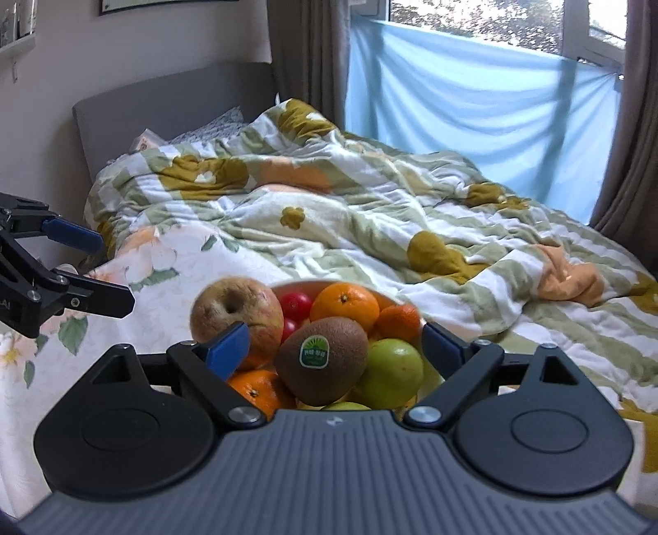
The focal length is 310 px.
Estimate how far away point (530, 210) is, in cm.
81.8
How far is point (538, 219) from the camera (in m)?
0.798
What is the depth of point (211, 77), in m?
1.224
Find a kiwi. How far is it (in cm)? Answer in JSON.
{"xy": [323, 360], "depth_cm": 17.5}
